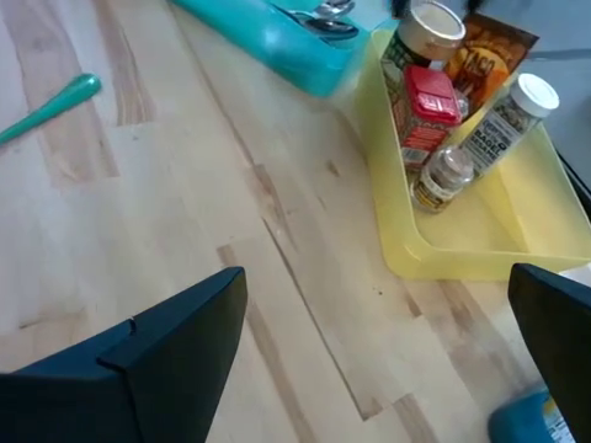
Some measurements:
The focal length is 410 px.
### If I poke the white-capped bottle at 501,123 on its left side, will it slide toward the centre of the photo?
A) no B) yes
A)

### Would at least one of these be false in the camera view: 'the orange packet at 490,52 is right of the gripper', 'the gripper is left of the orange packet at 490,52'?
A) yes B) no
B)

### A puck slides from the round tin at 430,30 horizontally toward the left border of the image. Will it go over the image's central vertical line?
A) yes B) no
A)

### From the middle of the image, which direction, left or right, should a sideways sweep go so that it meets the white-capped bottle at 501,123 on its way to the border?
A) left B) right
B)

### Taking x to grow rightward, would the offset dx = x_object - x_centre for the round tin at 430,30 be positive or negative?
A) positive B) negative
A)

